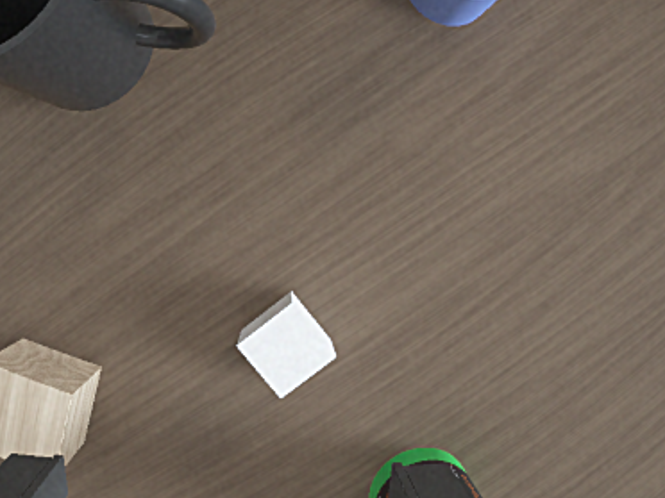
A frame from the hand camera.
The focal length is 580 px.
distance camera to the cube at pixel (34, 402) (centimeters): 22.0
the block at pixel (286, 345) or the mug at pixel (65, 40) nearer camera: mug
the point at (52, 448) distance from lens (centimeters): 22.2
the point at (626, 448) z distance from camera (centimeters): 29.5
